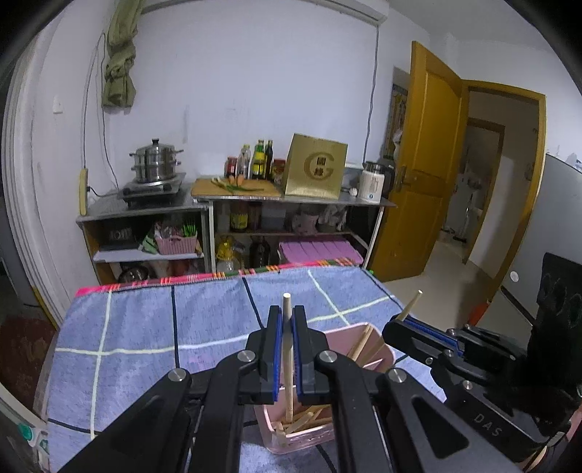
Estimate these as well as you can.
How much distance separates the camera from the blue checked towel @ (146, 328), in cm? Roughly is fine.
34
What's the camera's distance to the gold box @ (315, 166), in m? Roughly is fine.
1.05
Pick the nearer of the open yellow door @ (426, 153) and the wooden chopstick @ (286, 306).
wooden chopstick
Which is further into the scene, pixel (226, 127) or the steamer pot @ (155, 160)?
pixel (226, 127)
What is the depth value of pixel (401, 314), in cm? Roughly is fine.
14
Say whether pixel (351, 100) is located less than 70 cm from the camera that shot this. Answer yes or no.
no
